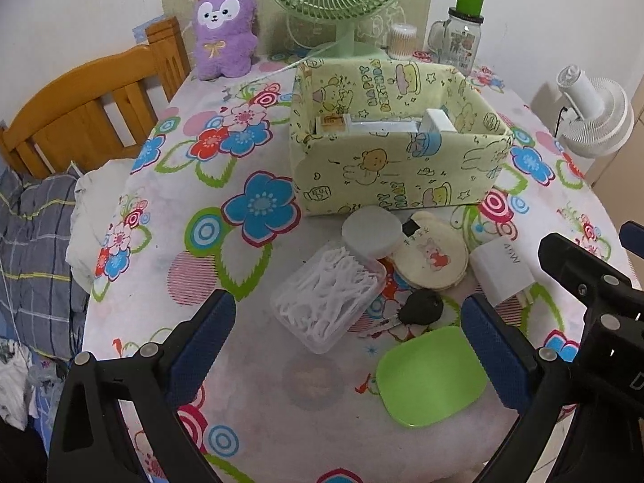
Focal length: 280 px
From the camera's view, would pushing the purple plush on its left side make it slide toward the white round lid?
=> yes
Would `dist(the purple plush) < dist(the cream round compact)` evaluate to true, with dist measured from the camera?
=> no
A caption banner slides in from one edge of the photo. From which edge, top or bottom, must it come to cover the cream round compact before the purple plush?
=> bottom
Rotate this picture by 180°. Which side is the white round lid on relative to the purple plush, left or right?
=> left
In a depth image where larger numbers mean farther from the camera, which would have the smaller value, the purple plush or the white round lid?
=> the white round lid
